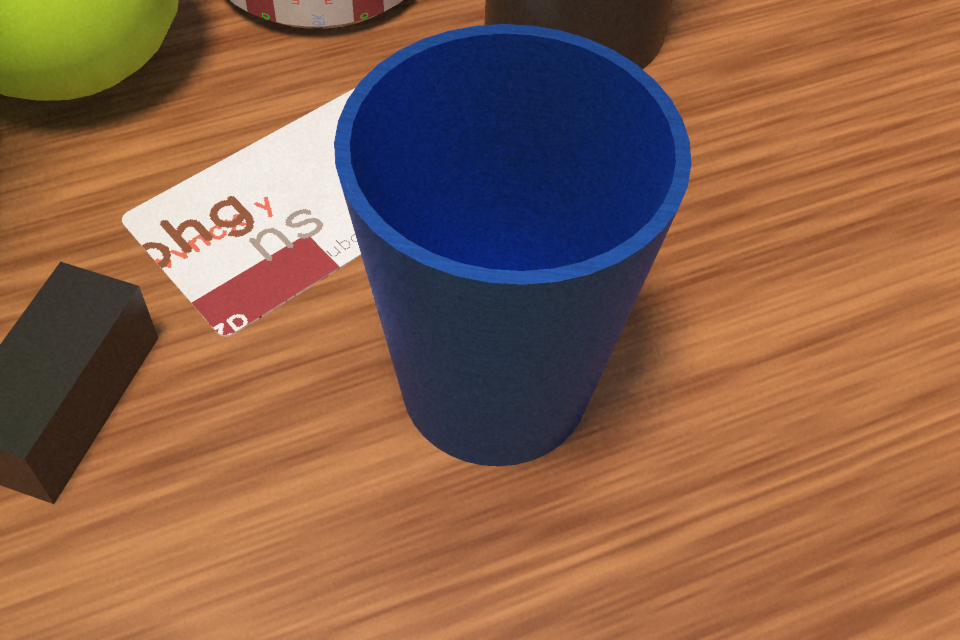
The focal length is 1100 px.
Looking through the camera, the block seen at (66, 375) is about 0.26 metres away.
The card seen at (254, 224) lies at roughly 0.31 metres from the camera.
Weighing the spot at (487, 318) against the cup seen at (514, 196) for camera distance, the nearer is the spot at (487, 318).
